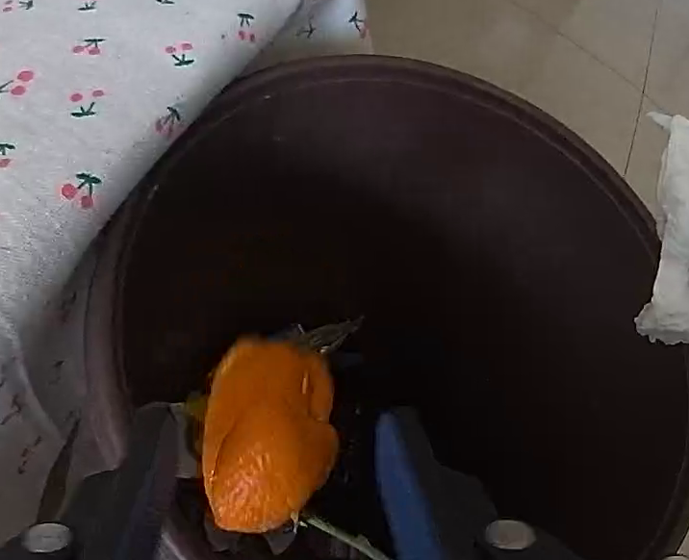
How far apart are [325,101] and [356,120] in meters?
0.023

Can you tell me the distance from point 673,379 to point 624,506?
0.202ft

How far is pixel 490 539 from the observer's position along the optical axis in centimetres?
7.6

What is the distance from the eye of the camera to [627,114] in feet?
2.640

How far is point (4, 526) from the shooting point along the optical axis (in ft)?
0.595

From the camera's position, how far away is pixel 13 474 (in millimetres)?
177

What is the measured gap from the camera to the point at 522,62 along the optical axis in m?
0.780

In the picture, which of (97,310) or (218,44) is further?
(218,44)

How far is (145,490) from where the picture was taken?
3.37 inches

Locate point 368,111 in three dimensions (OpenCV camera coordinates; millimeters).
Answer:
(12, -82, 279)

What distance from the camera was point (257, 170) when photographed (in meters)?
0.270

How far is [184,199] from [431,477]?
158mm

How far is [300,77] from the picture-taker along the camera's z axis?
24.7 centimetres

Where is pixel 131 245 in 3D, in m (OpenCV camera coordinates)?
(-0.068, -0.011, 0.180)

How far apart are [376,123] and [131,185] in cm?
14.9

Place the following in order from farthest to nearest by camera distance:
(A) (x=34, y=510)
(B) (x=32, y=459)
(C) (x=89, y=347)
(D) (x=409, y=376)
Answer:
(D) (x=409, y=376), (A) (x=34, y=510), (B) (x=32, y=459), (C) (x=89, y=347)

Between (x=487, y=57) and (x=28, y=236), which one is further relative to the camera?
(x=487, y=57)

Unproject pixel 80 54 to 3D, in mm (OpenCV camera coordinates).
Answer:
(-92, -80, 182)

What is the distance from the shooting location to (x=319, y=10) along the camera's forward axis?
262mm

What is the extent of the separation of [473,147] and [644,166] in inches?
23.11

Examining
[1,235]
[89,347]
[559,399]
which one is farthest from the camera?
[559,399]

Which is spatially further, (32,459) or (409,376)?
(409,376)

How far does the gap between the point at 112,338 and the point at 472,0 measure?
2.793 ft
